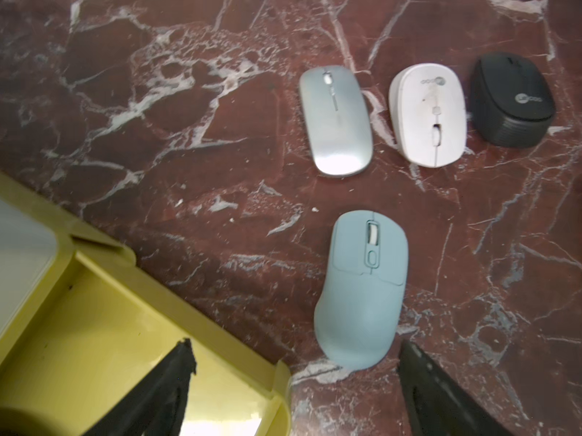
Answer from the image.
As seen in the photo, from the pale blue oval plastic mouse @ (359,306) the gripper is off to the left.
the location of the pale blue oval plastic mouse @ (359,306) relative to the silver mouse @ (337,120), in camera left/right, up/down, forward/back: 0.6 centimetres right, 13.5 centimetres down and 4.9 centimetres back
